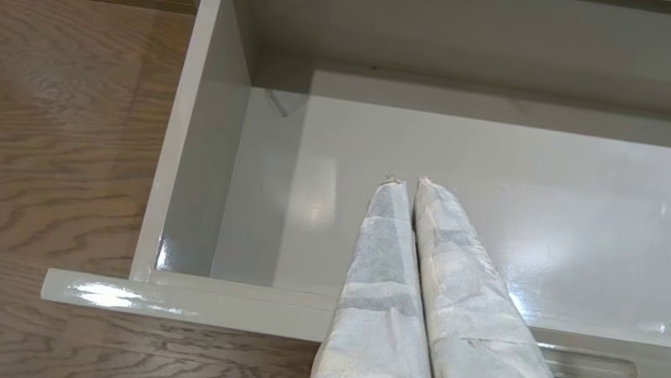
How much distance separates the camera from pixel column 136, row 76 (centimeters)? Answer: ~104.6 centimeters
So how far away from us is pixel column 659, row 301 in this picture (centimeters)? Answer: ~50.9 centimeters
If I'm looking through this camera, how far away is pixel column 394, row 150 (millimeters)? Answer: ~565 millimeters
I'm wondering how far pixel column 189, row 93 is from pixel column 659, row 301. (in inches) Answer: ~18.3 inches
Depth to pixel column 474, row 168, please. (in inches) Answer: ~21.9 inches
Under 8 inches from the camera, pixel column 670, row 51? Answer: nope
